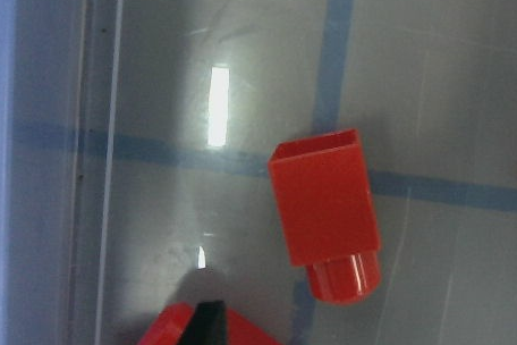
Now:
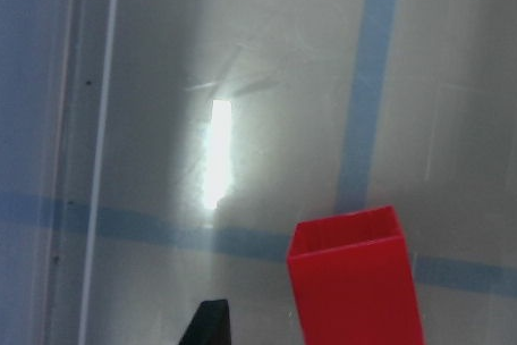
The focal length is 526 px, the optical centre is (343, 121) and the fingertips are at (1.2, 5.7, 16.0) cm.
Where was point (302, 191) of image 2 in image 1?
[283, 118]
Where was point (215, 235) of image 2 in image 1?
[212, 156]
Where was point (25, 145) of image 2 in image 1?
[54, 84]
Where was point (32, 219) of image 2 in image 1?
[60, 145]
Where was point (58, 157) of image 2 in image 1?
[80, 94]
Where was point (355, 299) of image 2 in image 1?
[321, 194]
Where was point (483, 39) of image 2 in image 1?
out of view
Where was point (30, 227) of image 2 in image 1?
[58, 152]
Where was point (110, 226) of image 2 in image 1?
[125, 150]
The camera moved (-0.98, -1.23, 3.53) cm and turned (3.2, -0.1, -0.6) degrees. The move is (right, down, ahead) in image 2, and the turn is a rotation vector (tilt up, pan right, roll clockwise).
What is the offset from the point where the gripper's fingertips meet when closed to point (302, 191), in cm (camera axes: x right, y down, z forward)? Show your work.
In image 1: (283, 118)
Lens distortion: small
Without the rotation = (283, 118) rotated by (-3.2, 0.1, 0.6) degrees = (284, 147)
Disparity in y = 147 − 191 = -44 px
Pixels from centre = 147 − 121 = 26 px
Depth = (focal length × move down − pixels from centre × move ahead) ÷ disparity = (526 × (-1.23) − 26 × 3.53) ÷ (-44) = (-646.98 − 91.78) ÷ (-44) = -738.76 ÷ (-44) = 16.8 cm
Right of the camera = (x − centre x) × depth ÷ focal length = (302 − 343) × 16.8 ÷ 526 = -1.3 cm
Down from the camera = (y − centre y) × depth ÷ focal length = (191 − 121) × 16.8 ÷ 526 = 2.2 cm
From the fingertips = (right, down, depth) − fingertips = (-1.3, 2.2, 16.8) − (1.2, 5.7, 16.0) = (-2.5, -3.5, 0.8) cm
Is that point where the fingertips would close? no
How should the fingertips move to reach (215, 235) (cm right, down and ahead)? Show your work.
In image 1: (212, 156)
Lens distortion: small
Without the rotation = (212, 156) rotated by (-3.2, 0.1, 0.6) degrees = (212, 184)
Disparity in y = 184 − 235 = -51 px
Pixels from centre = 184 − 121 = 63 px
Depth = (focal length × move down − pixels from centre × move ahead) ÷ disparity = (526 × (-1.23) − 63 × 3.53) ÷ (-51) = (-646.98 − 222.39) ÷ (-51) = -869.37 ÷ (-51) = 17.0 cm
Right of the camera = (x − centre x) × depth ÷ focal length = (215 − 343) × 17.0 ÷ 526 = -4.1 cm
Down from the camera = (y − centre y) × depth ÷ focal length = (235 − 121) × 17.0 ÷ 526 = 3.7 cm
From the fingertips = (right, down, depth) − fingertips = (-4.1, 3.7, 17.0) − (1.2, 5.7, 16.0) = (-5.3, -2.0, 1.0) cm
Is that point where the fingertips would close? no
